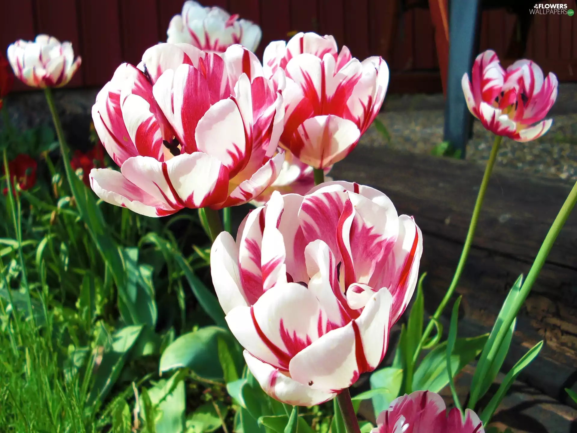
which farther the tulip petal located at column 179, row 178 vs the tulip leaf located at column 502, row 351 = tulip leaf
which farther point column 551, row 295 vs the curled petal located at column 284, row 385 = point column 551, row 295
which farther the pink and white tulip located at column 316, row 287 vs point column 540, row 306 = point column 540, row 306
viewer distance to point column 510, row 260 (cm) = 68.3
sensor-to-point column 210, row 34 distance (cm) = 66.7
